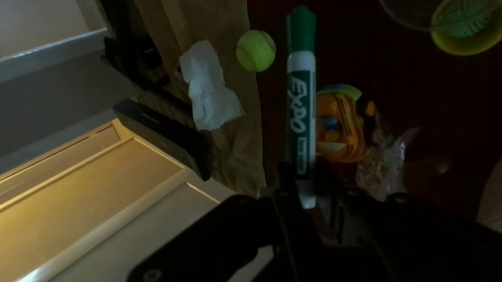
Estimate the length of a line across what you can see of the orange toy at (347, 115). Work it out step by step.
Actual span ≈ 11.1 cm
Edge pixels: (347, 84), (347, 162)
Span in the image = 162 - 84 = 78 px
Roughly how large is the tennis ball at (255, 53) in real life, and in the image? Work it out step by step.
Actual span ≈ 5.9 cm
Edge pixels: (253, 70), (258, 30)
Span in the image = √((258 - 253)² + (70 - 30)²) = 40 px
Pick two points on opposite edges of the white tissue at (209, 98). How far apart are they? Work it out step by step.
Actual span ≈ 15.7 cm
Edge pixels: (187, 51), (222, 124)
Span in the image = √((222 - 187)² + (124 - 51)²) = 81 px
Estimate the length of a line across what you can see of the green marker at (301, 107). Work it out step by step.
Actual span ≈ 1.6 cm
Edge pixels: (287, 107), (315, 107)
Span in the image = 315 - 287 = 28 px
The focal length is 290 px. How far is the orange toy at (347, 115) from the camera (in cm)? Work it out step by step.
Depth = focal length × actual span / span in the image = 290 × 11.1 / 78 = 41.3 cm
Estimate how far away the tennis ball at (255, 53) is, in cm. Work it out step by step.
Depth = focal length × actual span / span in the image = 290 × 5.9 / 40 = 42.8 cm
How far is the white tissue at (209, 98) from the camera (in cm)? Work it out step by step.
Depth = focal length × actual span / span in the image = 290 × 15.7 / 81 = 56.2 cm
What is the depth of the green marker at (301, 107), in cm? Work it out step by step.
Depth = focal length × actual span / span in the image = 290 × 1.6 / 28 = 16.6 cm
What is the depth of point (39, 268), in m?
2.09
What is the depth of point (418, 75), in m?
0.35
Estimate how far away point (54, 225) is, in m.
2.51
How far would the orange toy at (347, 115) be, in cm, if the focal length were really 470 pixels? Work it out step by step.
Depth = focal length × actual span / span in the image = 470 × 11.1 / 78 = 66.9 cm
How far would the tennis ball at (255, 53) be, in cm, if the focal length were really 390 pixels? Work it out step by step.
Depth = focal length × actual span / span in the image = 390 × 5.9 / 40 = 57.5 cm
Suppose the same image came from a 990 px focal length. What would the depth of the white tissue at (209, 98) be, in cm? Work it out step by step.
Depth = focal length × actual span / span in the image = 990 × 15.7 / 81 = 191.9 cm
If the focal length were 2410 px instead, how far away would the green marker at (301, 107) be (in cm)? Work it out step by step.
Depth = focal length × actual span / span in the image = 2410 × 1.6 / 28 = 137.7 cm
